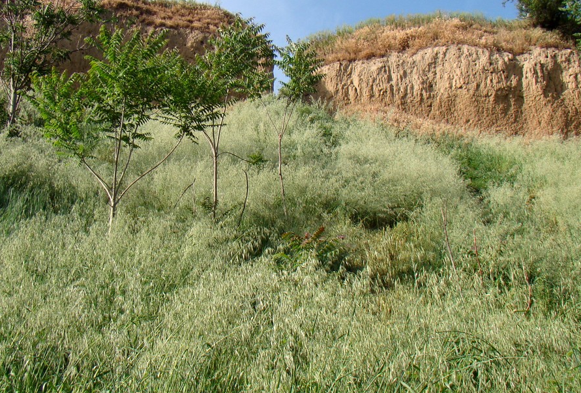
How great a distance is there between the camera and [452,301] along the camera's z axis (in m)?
4.66

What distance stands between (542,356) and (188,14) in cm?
2050

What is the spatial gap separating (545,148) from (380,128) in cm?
513

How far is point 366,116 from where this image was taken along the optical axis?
16.7 m

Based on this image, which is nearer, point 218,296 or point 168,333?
point 168,333

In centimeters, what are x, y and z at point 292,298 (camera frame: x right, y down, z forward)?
(1, 104, 446)

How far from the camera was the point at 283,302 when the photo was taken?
4314 millimetres

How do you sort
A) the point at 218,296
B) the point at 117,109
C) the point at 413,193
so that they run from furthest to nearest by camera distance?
the point at 413,193 > the point at 117,109 > the point at 218,296

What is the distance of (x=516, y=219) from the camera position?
798 centimetres

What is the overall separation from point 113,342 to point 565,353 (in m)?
3.37

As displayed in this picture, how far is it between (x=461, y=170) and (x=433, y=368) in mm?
9856

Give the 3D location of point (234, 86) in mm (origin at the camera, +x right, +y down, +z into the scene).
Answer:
(-1165, -2286, 8567)

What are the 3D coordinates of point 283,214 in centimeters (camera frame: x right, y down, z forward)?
(-14, 32, 795)

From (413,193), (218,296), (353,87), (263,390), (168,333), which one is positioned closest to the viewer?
(263,390)

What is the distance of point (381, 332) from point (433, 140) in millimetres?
12688

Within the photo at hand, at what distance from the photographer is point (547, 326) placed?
152 inches

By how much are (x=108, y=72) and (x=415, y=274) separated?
5584 mm

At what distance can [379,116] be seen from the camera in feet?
54.0

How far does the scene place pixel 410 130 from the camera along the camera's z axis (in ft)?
51.6

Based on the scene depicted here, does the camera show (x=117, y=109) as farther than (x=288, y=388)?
Yes

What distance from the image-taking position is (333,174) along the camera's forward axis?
9713 mm

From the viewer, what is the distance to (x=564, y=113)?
15.2 m

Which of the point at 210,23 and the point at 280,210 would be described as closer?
the point at 280,210
